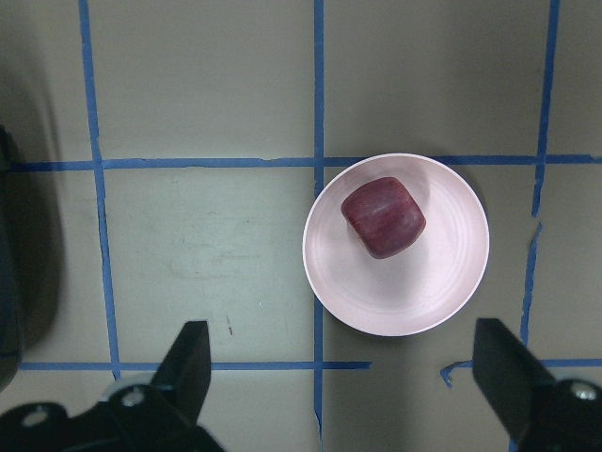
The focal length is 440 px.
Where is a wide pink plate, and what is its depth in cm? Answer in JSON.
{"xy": [402, 294], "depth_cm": 49.3}
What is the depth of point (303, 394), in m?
0.522
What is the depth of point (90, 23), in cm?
44.5
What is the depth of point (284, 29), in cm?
44.7
